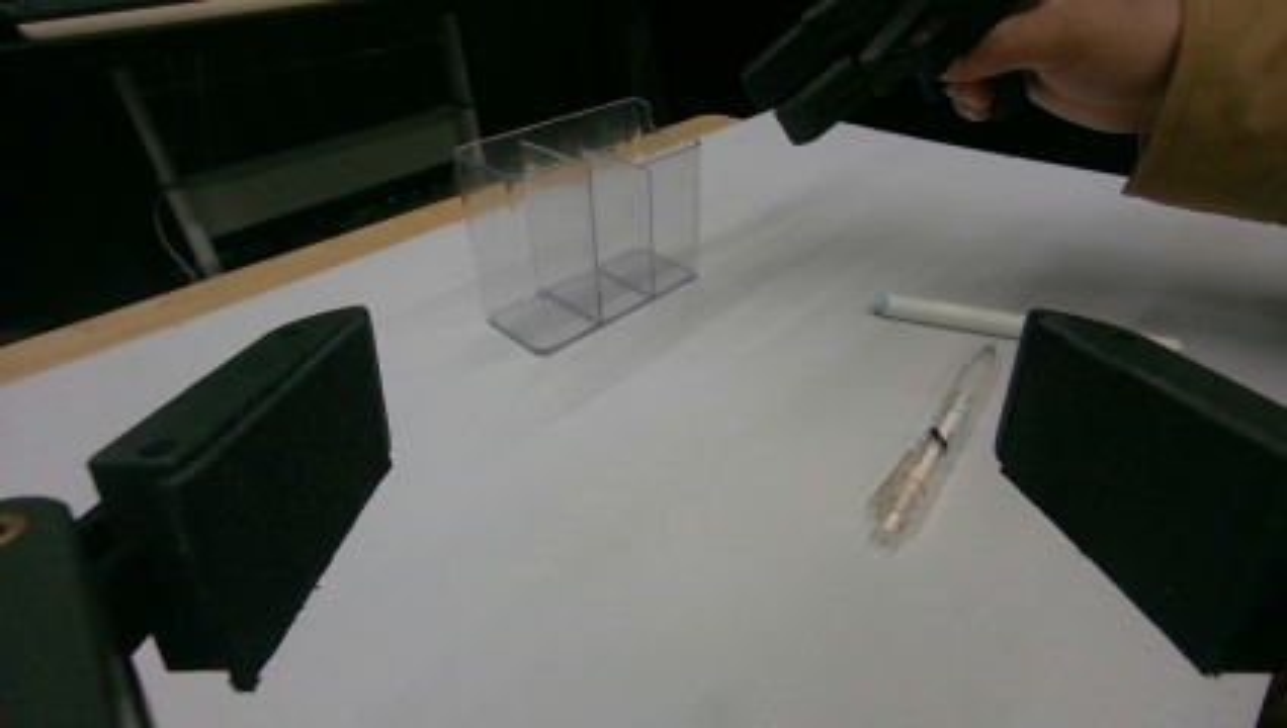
Q: Which side is the stick at (972, 316) on compared to the organiser at (587, 219) in the image, right or left?
A: right
Q: Look at the organiser at (587, 219): is the pen at (927, 447) to its left or its right in the photo?
A: right
Q: To bring the stick at (972, 316) over to the pen at (927, 447), does the robot need to move it down or up in the image?
A: down
Q: Would the organiser at (587, 219) turn out too wide for fingers spreading to 2 inches? Return a boolean.
A: true
Q: If the pen at (927, 447) were slid to the organiser at (587, 219), which way would it move in the image, down or up?
A: up
